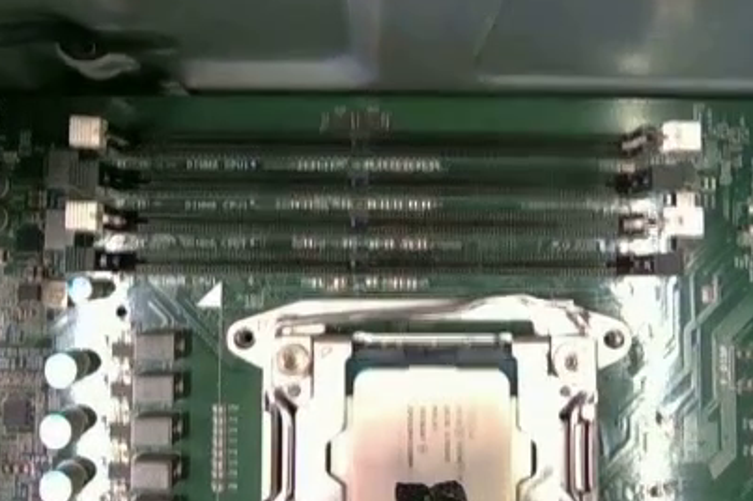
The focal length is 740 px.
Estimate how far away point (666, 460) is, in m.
0.187
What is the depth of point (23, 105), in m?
0.194
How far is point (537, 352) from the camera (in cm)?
18.2
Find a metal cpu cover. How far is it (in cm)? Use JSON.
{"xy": [406, 391], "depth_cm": 18.0}
